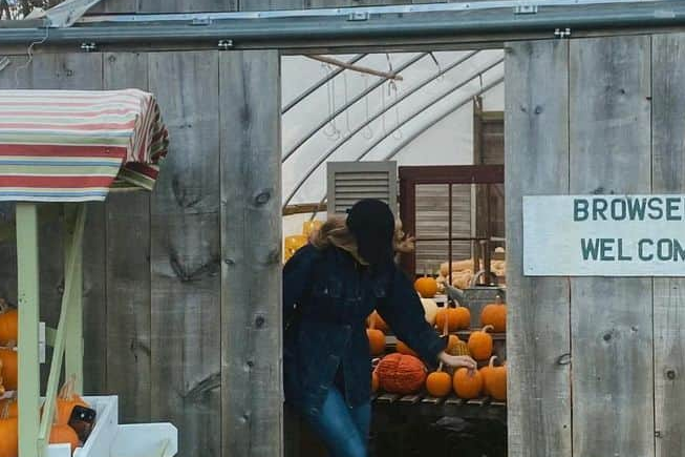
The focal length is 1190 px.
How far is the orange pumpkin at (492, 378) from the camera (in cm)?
724.2
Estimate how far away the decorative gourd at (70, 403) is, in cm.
457.8
